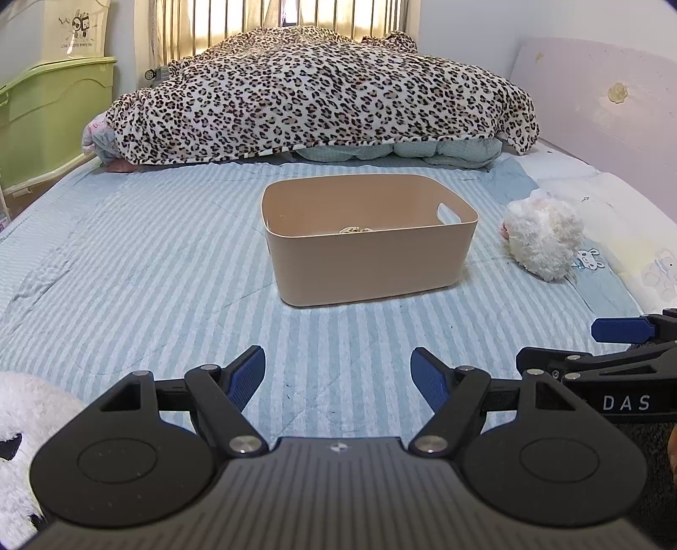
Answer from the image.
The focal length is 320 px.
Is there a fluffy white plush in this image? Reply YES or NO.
YES

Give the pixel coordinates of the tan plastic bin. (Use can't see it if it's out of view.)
372,271

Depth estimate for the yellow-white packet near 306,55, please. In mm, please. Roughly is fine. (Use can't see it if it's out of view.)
can't see it

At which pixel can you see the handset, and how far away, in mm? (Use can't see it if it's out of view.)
can't see it

